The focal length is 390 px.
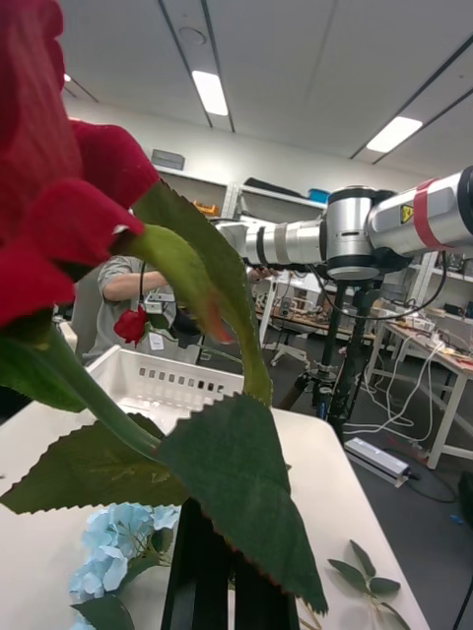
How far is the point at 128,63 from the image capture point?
410.3cm

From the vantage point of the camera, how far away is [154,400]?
97.4 cm

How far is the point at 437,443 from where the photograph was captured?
8.494 feet

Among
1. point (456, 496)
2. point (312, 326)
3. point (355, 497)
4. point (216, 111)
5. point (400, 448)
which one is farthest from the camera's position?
point (216, 111)

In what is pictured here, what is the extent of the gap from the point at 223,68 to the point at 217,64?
0.071m

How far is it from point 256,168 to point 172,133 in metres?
1.310

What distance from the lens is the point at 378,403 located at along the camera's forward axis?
3.632 metres

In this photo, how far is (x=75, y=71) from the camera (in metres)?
4.519

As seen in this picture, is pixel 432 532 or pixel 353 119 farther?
pixel 353 119

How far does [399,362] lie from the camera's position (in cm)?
484.8

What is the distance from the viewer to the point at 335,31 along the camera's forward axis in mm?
2940

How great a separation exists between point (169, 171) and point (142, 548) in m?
5.375

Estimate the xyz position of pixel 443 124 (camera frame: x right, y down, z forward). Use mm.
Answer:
(2211, -2019, 4034)

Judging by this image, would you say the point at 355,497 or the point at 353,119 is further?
the point at 353,119

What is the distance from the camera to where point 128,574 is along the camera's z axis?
1.410ft

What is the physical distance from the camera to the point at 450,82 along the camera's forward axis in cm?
329.1

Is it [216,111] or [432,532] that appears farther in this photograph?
[216,111]

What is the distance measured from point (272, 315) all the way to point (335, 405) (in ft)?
6.506

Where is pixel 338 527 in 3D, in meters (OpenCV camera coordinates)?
(0.180, 0.368, 0.664)

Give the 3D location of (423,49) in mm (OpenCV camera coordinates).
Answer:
(1456, -2054, 2946)

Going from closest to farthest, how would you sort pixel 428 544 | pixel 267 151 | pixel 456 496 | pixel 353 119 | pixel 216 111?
pixel 428 544
pixel 456 496
pixel 353 119
pixel 216 111
pixel 267 151

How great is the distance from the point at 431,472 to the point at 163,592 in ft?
8.434

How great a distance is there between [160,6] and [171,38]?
1.372 ft
